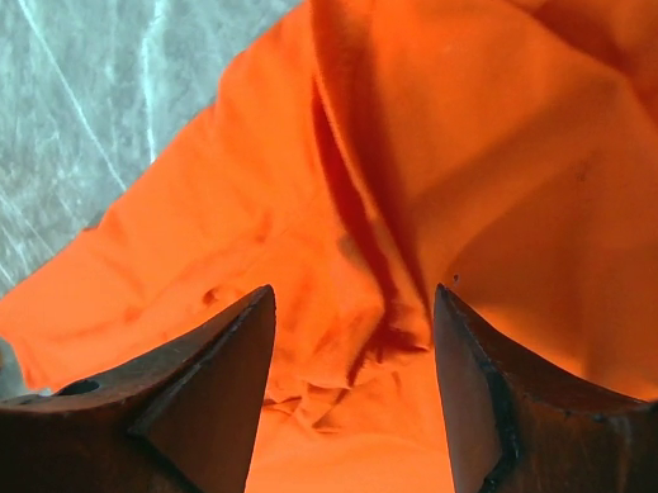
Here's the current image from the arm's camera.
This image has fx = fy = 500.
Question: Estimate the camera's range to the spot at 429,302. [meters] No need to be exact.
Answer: ~0.16 m

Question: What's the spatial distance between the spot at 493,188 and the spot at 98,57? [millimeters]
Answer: ~198 mm

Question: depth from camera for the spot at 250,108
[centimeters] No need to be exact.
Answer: ~17 cm

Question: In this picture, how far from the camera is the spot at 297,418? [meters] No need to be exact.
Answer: ~0.22 m

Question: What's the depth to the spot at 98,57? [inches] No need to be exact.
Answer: ~9 in

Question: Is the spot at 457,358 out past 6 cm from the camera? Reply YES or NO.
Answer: YES

